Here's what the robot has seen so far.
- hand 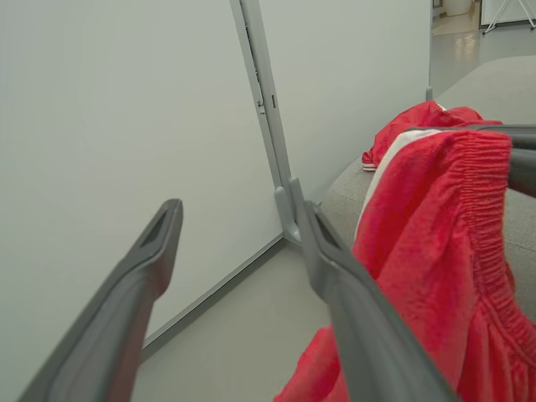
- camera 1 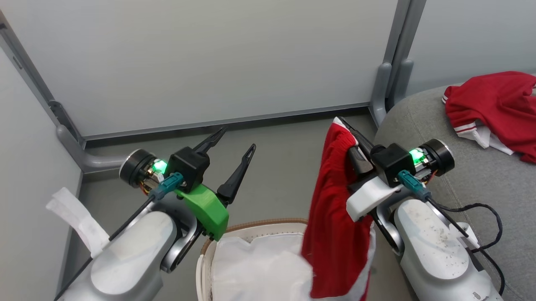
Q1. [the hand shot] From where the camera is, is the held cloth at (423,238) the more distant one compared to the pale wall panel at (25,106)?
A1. No.

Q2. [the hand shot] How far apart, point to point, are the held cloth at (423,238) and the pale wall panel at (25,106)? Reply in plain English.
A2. Straight-line distance, the held cloth at (423,238) to the pale wall panel at (25,106): 0.607 metres.

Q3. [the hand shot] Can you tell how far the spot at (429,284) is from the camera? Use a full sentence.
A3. The camera sees the spot at (429,284) at a depth of 0.163 metres.

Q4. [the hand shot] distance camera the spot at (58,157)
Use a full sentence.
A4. The distance between the lens and the spot at (58,157) is 0.515 metres.

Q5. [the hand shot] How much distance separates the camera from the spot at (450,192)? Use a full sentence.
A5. The z-distance from the camera to the spot at (450,192) is 0.170 metres.

